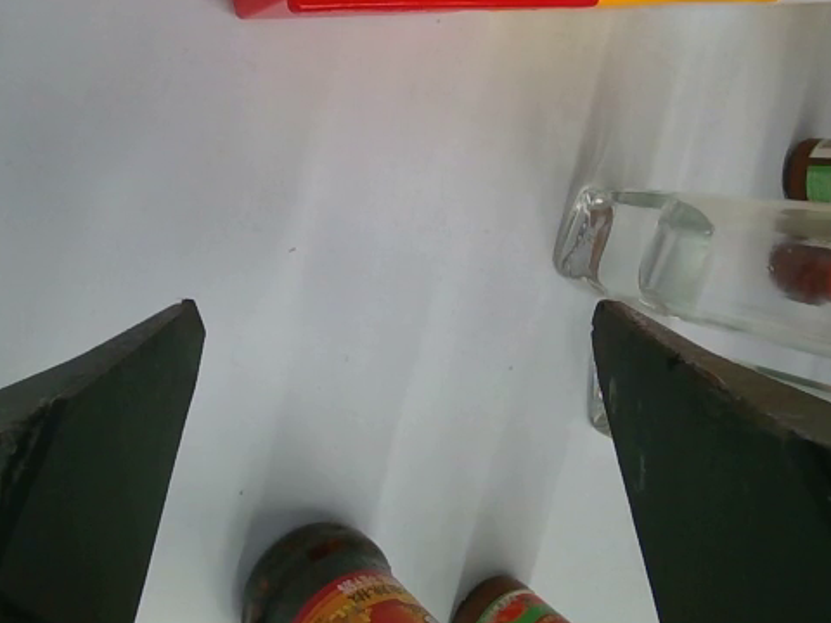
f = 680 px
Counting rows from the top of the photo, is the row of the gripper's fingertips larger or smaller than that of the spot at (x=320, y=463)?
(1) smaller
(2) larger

(1) smaller

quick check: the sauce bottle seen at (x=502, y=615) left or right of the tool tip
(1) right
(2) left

(1) right

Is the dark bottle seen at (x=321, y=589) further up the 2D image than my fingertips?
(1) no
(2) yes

(1) no

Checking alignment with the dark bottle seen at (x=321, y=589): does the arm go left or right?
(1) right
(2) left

(2) left

